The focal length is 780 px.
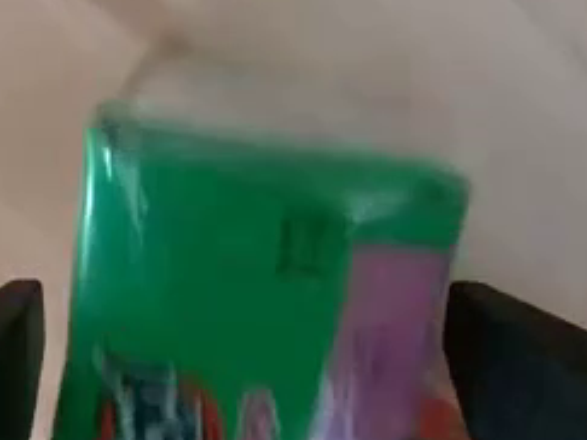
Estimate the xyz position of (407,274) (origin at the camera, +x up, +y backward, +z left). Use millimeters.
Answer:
(-6, -98, -13)

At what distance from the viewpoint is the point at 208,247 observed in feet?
0.297

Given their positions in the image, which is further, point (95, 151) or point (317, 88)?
point (317, 88)

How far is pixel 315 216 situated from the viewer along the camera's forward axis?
0.303 ft

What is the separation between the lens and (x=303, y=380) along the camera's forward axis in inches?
3.80

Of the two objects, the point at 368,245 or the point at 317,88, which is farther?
the point at 317,88

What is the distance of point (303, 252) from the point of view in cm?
9.3

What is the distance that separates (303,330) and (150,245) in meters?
0.021

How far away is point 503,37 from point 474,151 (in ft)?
0.101

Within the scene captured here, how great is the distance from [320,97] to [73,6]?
0.070m

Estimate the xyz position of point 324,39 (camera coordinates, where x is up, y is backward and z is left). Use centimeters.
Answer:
(4.8, -20.7, -0.8)

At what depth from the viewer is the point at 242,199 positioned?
9.0 cm

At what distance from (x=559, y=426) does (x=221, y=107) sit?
0.461 ft

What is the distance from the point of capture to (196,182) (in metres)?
0.089

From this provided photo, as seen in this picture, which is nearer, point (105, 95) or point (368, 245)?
point (368, 245)

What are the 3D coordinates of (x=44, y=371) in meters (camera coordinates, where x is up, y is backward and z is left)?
(-0.044, -0.221, 0.072)

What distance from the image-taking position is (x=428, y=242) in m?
0.099

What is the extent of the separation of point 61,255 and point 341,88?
9.0 centimetres

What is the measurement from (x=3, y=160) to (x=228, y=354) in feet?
0.451

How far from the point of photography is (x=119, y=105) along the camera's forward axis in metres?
0.205

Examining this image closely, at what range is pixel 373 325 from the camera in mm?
98
